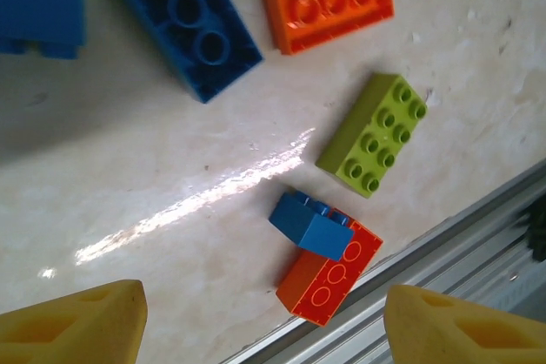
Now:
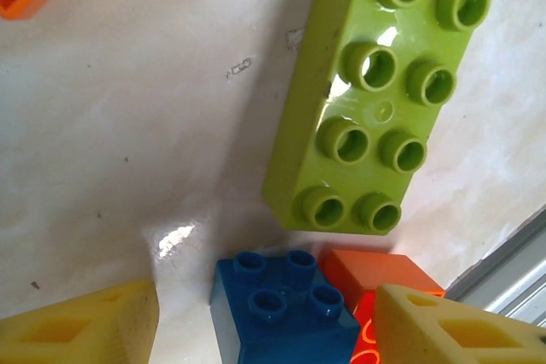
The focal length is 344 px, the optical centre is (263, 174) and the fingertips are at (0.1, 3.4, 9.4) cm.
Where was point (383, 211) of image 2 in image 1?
[373, 181]
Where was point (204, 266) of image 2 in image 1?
[276, 193]
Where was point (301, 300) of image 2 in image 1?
[330, 214]
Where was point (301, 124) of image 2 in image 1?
[353, 133]
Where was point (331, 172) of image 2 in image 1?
[362, 155]
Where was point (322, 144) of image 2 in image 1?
[362, 141]
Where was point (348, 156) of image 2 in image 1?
[370, 149]
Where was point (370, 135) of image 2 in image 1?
[379, 145]
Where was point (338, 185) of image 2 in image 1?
[363, 161]
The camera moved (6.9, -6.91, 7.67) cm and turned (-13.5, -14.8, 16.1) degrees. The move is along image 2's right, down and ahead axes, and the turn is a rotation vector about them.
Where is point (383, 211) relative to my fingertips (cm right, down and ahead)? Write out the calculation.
Match in image 1: (373, 181)
Lens distortion: small
Corrected for the turn = (373, 181) rotated by (13.5, 14.8, -16.1) degrees = (473, 44)
Parallax in y = 44 - 211 = -167 px
Pixels from centre = 44 - 174 = -130 px
Depth = (focal length · move down - pixels from centre · move ahead) / parallax = (344 · (-6.91) - (-130) · 7.67) / (-167) = (-2377.04 - (-997.1)) / (-167) = -1379.94 / (-167) = 8.3 cm
Right of the camera = (x - centre x) · depth / focal length = (383 - 263) · 8.3 / 344 = 2.9 cm
Down from the camera = (y - centre y) · depth / focal length = (211 - 174) · 8.3 / 344 = 0.9 cm
Offset = (right, down, depth) - fingertips = (2.9, 0.9, 8.3) - (0.1, 3.4, 9.4) = (2.8, -2.5, -1.1) cm
Would closing now pinch that exact spot? no
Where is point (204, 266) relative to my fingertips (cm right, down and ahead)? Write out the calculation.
Match in image 1: (276, 193)
Lens distortion: small
Corrected for the turn = (276, 193) rotated by (13.5, 14.8, -16.1) degrees = (361, 93)
Parallax in y = 93 - 266 = -173 px
Pixels from centre = 93 - 174 = -81 px
Depth = (focal length · move down - pixels from centre · move ahead) / parallax = (344 · (-6.91) - (-81) · 7.67) / (-173) = (-2377.04 - (-621.27)) / (-173) = -1755.77 / (-173) = 10.1 cm
Right of the camera = (x - centre x) · depth / focal length = (204 - 263) · 10.1 / 344 = -1.7 cm
Down from the camera = (y - centre y) · depth / focal length = (266 - 174) · 10.1 / 344 = 2.7 cm
Offset = (right, down, depth) - fingertips = (-1.7, 2.7, 10.1) - (0.1, 3.4, 9.4) = (-1.8, -0.7, 0.7) cm
Would closing now pinch that exact spot? maybe
